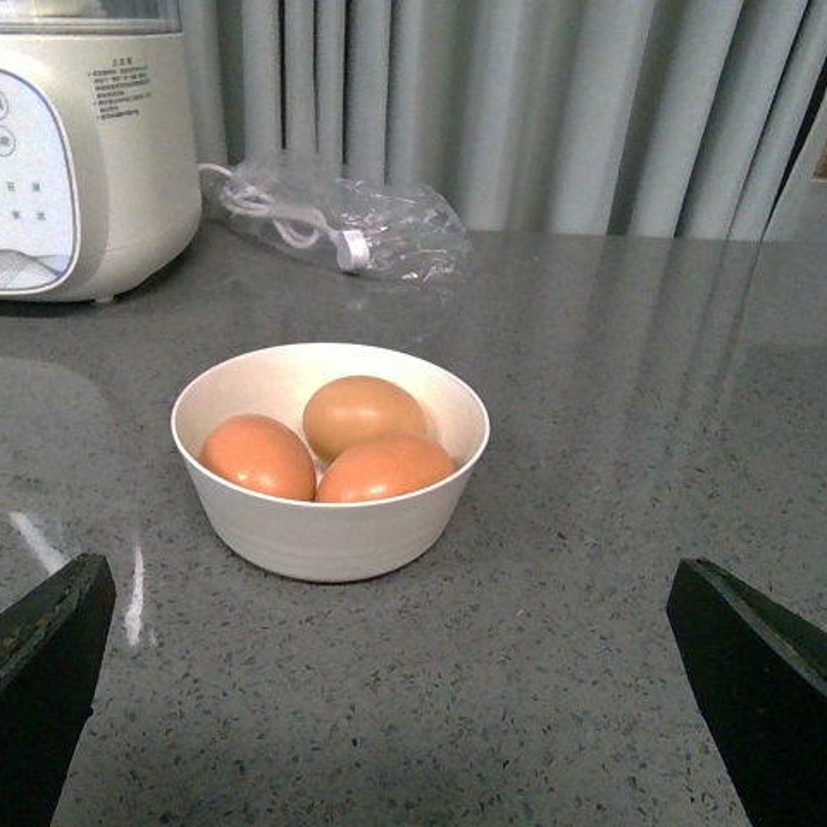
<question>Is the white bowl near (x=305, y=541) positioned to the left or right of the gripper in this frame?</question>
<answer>left</answer>
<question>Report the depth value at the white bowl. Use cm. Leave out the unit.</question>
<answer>22.4</answer>
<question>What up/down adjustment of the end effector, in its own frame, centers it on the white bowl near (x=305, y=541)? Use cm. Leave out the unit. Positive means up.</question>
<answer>-7.6</answer>
